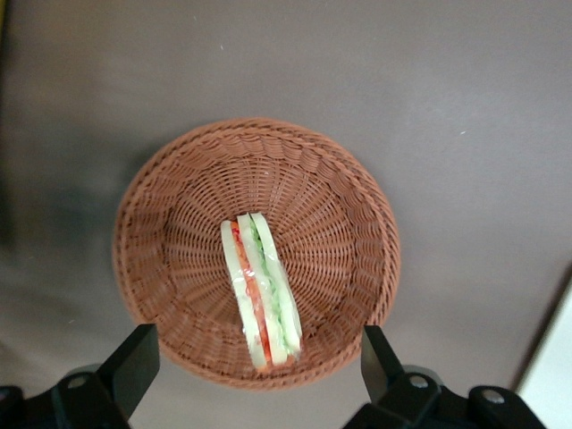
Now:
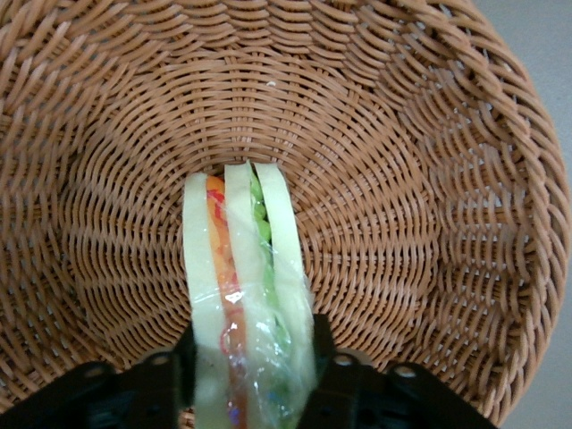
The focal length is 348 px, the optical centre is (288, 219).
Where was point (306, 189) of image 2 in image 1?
[285, 222]
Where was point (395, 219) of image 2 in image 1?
[330, 235]
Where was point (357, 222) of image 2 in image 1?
[311, 237]
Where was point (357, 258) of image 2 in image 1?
[312, 254]
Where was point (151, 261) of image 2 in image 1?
[211, 260]
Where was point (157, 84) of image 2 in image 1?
[212, 175]
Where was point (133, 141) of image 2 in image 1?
[201, 202]
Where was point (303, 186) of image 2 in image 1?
[284, 221]
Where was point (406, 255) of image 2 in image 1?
[337, 252]
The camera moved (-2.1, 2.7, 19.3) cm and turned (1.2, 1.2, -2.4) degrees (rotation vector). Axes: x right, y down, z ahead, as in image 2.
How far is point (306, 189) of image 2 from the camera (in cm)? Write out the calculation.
Same point in image 1: (285, 222)
Lens distortion: small
Without the rotation = (285, 222) rotated by (-1.2, -1.2, 2.4) degrees = (277, 229)
Parallax in y = 229 - 189 = 40 px
Pixels from centre = 229 - 219 = 10 px
Depth = (focal length * move down - pixels from centre * move ahead) / parallax = (348 * 2.7 - 10 * 19.3) / 40 = (939.6 - 193) / 40 = 746.6 / 40 = 18.7 cm
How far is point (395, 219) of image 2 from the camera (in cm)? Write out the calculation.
Same point in image 1: (330, 235)
Lens distortion: small
Without the rotation = (330, 235) rotated by (-1.2, -1.2, 2.4) degrees = (322, 244)
Parallax in x = 322 - 395 = -73 px
Pixels from centre = 322 - 288 = 34 px
Depth = (focal length * move right - pixels from centre * move ahead) / parallax = (348 * (-2.1) - 34 * 19.3) / (-73) = (-730.8 - 656.2) / (-73) = -1387 / (-73) = 19.0 cm
